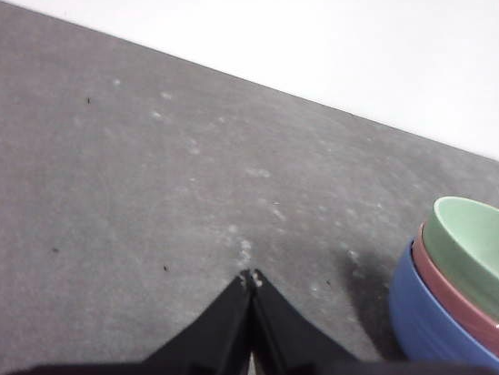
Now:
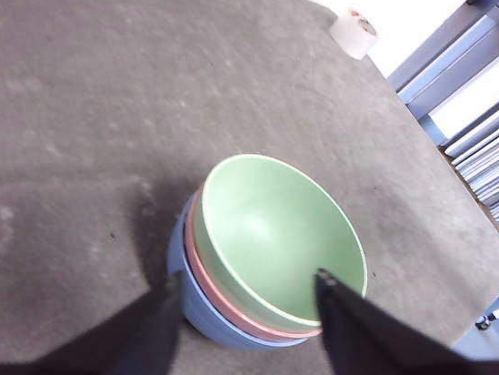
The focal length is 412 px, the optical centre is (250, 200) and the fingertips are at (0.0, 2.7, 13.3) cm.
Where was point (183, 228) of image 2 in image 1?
[410, 254]
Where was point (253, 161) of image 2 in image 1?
[484, 209]
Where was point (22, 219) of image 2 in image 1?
[257, 251]
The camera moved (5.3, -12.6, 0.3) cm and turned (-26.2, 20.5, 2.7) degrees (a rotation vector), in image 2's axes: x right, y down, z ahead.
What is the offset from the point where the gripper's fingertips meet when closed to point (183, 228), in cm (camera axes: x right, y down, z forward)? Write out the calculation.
Match in image 1: (410, 254)
Lens distortion: small
Without the rotation = (410, 254) rotated by (26.2, -20.5, -2.7) degrees = (254, 57)
Disparity in y = 57 - 228 = -171 px
Pixels from centre = 57 - 200 = -143 px
Depth = (focal length * move down - pixels from centre * move ahead) / disparity = (412 * (-12.6) - (-143) * 0.3) / (-171) = (-5191.2 - (-42.9)) / (-171) = -5148.3 / (-171) = 30.1 cm
Right of the camera = (x - centre x) * depth / focal length = (183 - 250) * 30.1 / 412 = -4.9 cm
Down from the camera = (y - centre y) * depth / focal length = (228 - 200) * 30.1 / 412 = 2.0 cm
From the fingertips = (right, down, depth) - fingertips = (-4.9, 2.0, 30.1) - (0.0, 2.7, 13.3) = (-4.9, -0.7, 16.8) cm
Between the fingers? no
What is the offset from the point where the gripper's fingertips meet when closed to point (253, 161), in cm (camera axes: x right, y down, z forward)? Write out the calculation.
Match in image 1: (484, 209)
Lens distortion: small
Without the rotation = (484, 209) rotated by (26.2, -20.5, -2.7) degrees = (323, 11)
Disparity in y = 11 - 161 = -150 px
Pixels from centre = 11 - 200 = -189 px
Depth = (focal length * move down - pixels from centre * move ahead) / disparity = (412 * (-12.6) - (-189) * 0.3) / (-150) = (-5191.2 - (-56.7)) / (-150) = -5134.5 / (-150) = 34.2 cm
Right of the camera = (x - centre x) * depth / focal length = (253 - 250) * 34.2 / 412 = 0.2 cm
Down from the camera = (y - centre y) * depth / focal length = (161 - 200) * 34.2 / 412 = -3.2 cm
From the fingertips = (right, down, depth) - fingertips = (0.2, -3.2, 34.2) - (0.0, 2.7, 13.3) = (0.2, -5.9, 20.9) cm
Between the fingers? no
